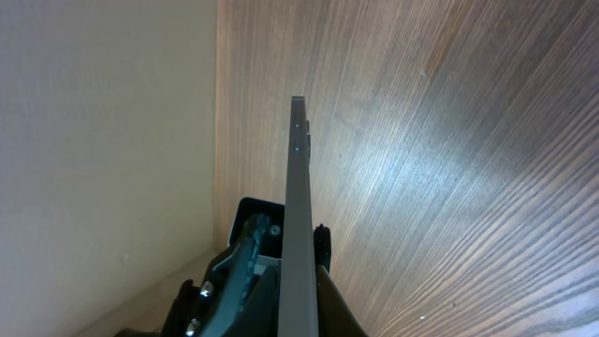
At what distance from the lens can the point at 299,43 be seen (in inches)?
17.03

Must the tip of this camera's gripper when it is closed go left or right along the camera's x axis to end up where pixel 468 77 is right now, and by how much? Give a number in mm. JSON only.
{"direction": "right", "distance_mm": 173}

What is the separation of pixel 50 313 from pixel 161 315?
0.257m

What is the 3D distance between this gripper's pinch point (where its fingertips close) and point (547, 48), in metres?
0.300

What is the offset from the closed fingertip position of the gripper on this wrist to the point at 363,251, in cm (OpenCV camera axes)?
(11.1, 10.3, 40.7)

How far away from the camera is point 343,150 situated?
17.79 inches

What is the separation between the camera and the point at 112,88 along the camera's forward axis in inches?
18.69

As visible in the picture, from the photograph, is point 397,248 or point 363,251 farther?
point 363,251

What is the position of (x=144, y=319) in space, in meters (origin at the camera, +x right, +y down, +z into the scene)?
(-0.400, 0.400, 0.792)

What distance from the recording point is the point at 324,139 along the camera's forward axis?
469 millimetres

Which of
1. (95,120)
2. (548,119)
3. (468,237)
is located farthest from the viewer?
(95,120)

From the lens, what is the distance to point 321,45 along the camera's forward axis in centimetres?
40.8

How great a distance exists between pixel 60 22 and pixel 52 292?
523 mm

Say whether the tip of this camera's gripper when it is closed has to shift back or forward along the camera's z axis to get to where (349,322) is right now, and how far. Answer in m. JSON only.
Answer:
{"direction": "back", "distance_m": 0.035}

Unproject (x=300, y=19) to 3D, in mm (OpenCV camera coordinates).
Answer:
(6, -204, 415)

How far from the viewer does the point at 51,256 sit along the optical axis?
1.828 feet

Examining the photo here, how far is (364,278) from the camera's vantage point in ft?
1.722

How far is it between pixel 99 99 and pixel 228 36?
23.5 centimetres

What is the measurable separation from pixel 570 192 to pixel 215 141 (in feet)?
2.030

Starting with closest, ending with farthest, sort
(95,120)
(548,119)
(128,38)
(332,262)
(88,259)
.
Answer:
(548,119) → (128,38) → (95,120) → (332,262) → (88,259)

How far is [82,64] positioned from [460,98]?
493 mm

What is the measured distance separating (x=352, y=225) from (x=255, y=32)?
1.145ft

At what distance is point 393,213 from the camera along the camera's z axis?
1.414 feet

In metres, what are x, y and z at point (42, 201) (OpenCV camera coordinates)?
(-0.415, 0.055, 0.491)

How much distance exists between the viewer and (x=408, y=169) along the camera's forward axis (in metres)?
0.388

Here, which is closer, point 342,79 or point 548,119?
point 548,119

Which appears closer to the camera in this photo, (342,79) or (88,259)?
(342,79)
